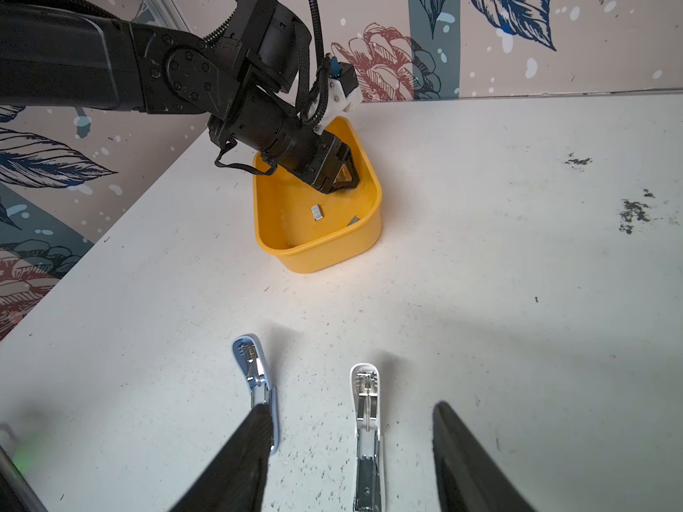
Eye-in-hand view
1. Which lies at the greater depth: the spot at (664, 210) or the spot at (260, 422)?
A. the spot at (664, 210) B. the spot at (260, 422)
A. the spot at (664, 210)
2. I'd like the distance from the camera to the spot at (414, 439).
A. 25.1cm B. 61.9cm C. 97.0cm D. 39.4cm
A. 25.1cm
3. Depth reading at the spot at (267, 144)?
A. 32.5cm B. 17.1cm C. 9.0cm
A. 32.5cm
